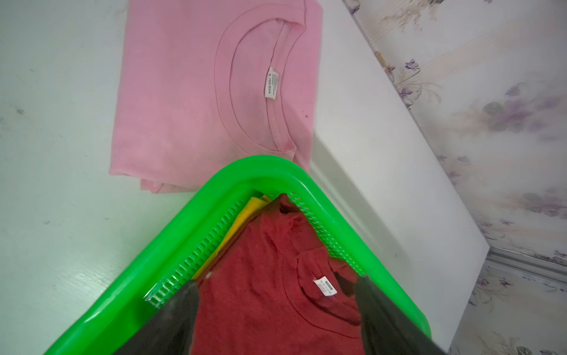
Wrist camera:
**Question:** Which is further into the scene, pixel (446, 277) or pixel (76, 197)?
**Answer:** Pixel (446, 277).

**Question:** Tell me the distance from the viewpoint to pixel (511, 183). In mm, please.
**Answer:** 393 mm.

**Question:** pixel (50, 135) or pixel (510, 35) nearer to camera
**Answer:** Pixel (50, 135).

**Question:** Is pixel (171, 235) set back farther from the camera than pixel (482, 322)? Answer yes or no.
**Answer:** No.

